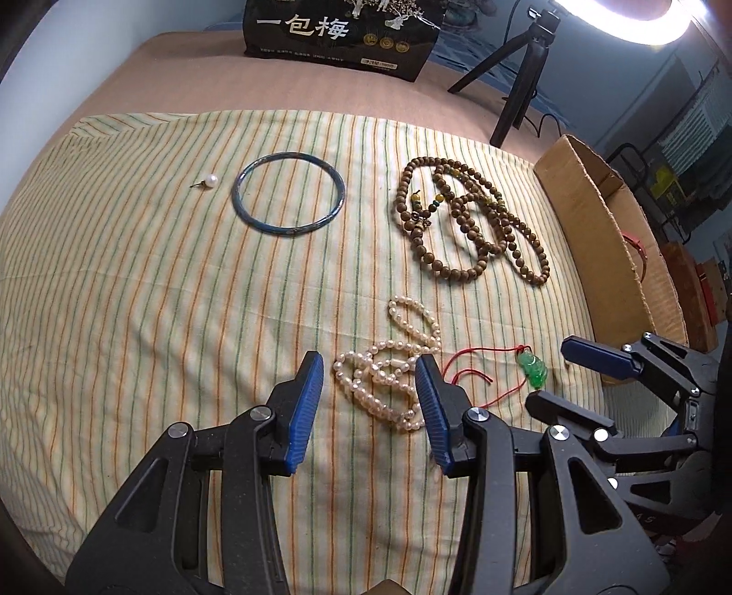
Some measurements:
Question: Can you tell how far the spot at pixel (429, 192) is from the camera in m? Round it.
Answer: 0.19 m.

Question: Which of the spot at pixel (425, 294) and the spot at pixel (506, 168) is the camera farther from?
Answer: The spot at pixel (506, 168).

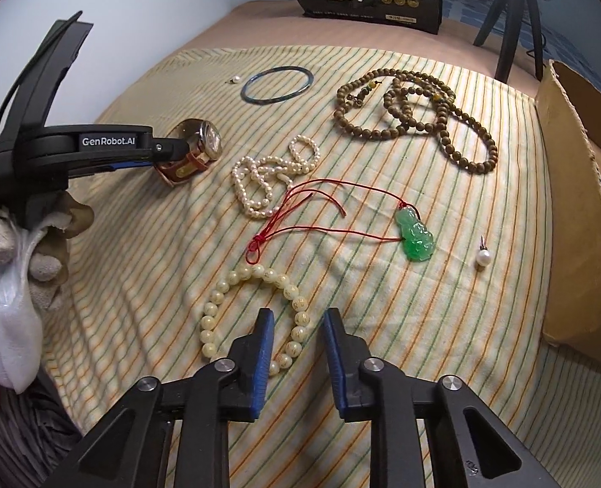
Question: Can you tell how far the spot at pixel (341, 52) is from the camera in m? Round it.
Answer: 0.23 m.

Question: Which of the spot at pixel (303, 202) and the spot at pixel (343, 266) is the camera farther from?
Answer: The spot at pixel (303, 202).

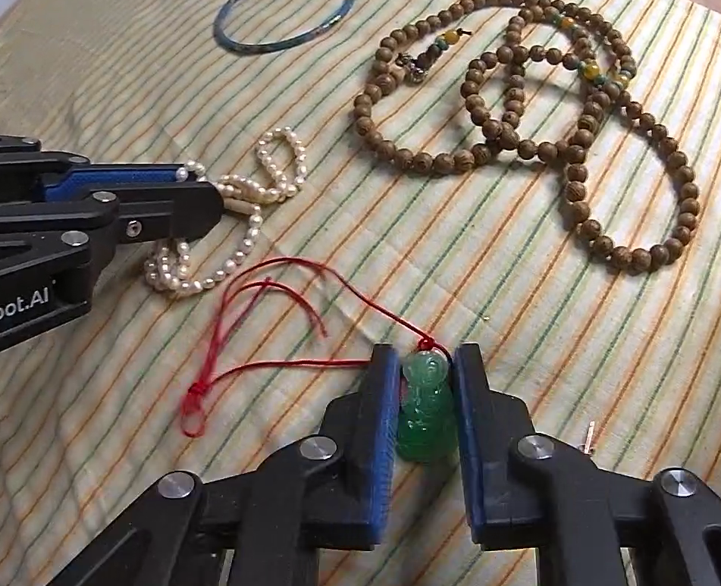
Question: Can you tell how far the spot at pixel (309, 462) is from the camera in m? Round it.
Answer: 0.08 m.

Question: Which of the spot at pixel (424, 314) and the spot at pixel (161, 63) is the camera farther from?
Answer: The spot at pixel (161, 63).

